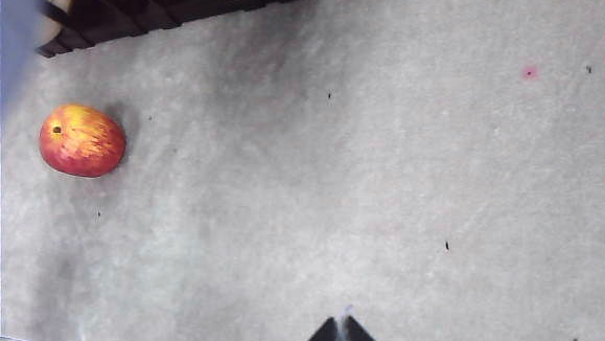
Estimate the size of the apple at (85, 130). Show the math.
True size ≈ 7.2 cm
Endpoints: (71, 175), (93, 107)
Apparent size = √((93 − 71)² + (175 − 107)²) = 71 px
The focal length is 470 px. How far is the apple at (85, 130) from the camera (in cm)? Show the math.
Distance = focal length × true size ÷ apparent size = 470 × 7.2 ÷ 71 = 47.7 cm
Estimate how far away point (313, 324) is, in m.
0.39
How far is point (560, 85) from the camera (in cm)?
32.4
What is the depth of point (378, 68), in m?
0.39
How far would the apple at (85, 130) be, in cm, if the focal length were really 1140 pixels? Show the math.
Distance = focal length × true size ÷ apparent size = 1140 × 7.2 ÷ 71 = 115.6 cm
